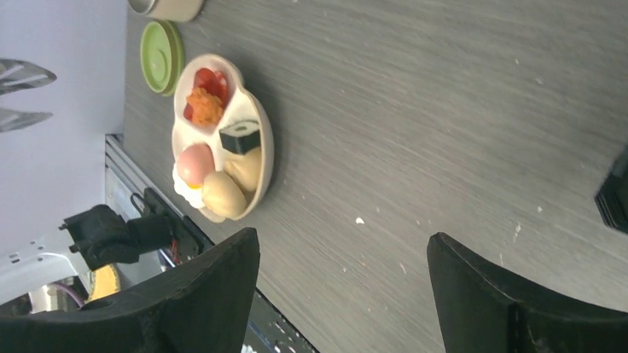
1. which direction does the pink egg have to move sideways to be centered in the pic?
right
2. From the camera's view, does the cream plate near x=244, y=108 sit left or right of the gripper?
left
3. which way does the cream plate near x=244, y=108 move in the image to get to the pink egg, up or down?
down
